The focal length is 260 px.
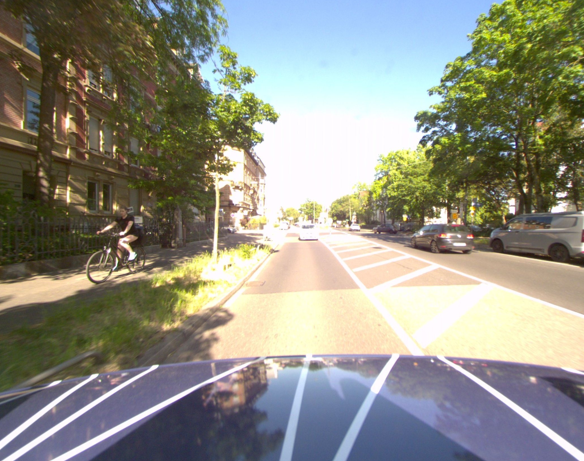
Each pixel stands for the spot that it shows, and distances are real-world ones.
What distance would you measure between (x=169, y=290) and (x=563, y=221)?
13.9 meters

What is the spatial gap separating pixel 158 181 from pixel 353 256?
1609 cm

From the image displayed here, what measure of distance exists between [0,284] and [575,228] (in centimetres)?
1709

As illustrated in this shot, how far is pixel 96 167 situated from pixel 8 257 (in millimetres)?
10258

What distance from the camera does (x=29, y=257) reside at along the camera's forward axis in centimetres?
665

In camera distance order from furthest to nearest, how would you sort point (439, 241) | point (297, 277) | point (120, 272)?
1. point (439, 241)
2. point (297, 277)
3. point (120, 272)

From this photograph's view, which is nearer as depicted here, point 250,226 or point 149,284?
point 149,284

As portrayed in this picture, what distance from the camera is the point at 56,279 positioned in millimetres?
6874

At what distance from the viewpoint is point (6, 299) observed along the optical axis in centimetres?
518

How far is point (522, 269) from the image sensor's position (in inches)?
307

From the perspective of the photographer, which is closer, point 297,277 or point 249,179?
point 297,277

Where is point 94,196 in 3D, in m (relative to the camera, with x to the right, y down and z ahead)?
(-11.30, -1.98, 15.61)

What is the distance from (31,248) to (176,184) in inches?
356

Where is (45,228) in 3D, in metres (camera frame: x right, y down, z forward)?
(-6.51, -0.06, 7.28)

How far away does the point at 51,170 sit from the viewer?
9058 millimetres

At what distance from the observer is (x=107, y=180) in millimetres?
16127

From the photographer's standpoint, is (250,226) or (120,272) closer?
(120,272)

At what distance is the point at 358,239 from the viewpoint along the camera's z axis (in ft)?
70.5

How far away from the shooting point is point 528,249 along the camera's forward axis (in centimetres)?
1084

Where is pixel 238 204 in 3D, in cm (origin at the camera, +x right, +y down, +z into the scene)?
(-956, -474, 4726)

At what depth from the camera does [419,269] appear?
7818mm

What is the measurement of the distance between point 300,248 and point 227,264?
902 centimetres

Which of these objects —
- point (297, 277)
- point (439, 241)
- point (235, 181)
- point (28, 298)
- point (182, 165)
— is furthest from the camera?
point (235, 181)
